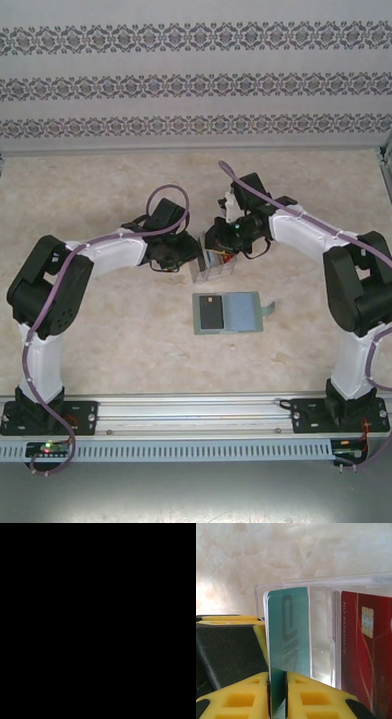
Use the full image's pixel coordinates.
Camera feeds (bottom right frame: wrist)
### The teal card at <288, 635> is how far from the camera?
about 9.5 cm

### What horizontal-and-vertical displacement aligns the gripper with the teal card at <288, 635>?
right by 0.6 cm; up by 2.1 cm

